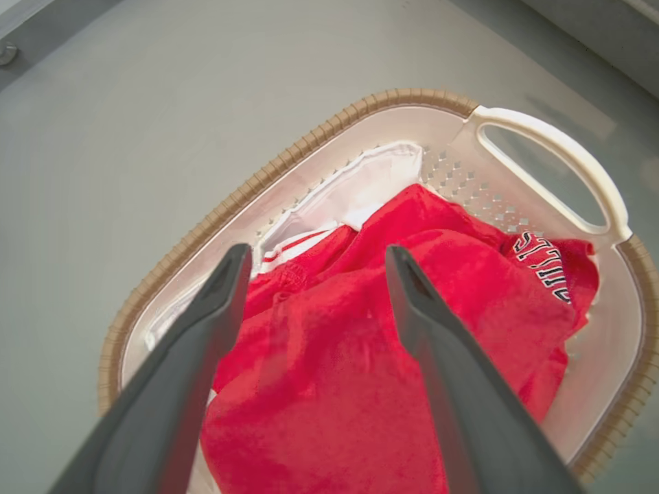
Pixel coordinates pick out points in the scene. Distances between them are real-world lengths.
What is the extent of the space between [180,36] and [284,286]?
0.392 meters

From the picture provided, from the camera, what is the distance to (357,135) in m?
0.241

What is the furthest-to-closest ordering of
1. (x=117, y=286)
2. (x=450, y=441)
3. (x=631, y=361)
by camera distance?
(x=117, y=286), (x=631, y=361), (x=450, y=441)

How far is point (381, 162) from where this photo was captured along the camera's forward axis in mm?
268

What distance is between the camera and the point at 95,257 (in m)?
0.347

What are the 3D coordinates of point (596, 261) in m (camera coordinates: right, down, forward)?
(0.167, 0.009, 0.215)

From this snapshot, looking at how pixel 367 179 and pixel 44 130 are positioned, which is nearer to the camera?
pixel 367 179

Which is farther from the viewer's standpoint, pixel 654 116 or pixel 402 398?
pixel 654 116

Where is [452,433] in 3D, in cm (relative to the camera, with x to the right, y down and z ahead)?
(2.3, 3.6, 6.6)

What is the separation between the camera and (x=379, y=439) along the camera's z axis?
0.644 feet

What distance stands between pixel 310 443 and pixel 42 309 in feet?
1.079

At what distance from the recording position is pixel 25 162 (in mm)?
371

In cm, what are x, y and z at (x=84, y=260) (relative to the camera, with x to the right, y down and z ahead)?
(-26.7, 1.5, 34.6)

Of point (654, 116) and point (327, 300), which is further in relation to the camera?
point (654, 116)

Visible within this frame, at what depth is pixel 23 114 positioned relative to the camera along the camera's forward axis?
1.264 feet

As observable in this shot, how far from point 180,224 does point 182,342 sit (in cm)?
31.5

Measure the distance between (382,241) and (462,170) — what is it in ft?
0.291

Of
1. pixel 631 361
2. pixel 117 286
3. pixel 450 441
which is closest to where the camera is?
pixel 450 441

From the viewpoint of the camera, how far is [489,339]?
194mm

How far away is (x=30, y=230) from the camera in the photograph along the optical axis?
0.353m

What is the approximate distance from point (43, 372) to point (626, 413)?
47.2 centimetres

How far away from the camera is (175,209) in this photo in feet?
1.175

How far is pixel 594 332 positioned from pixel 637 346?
2.9 cm
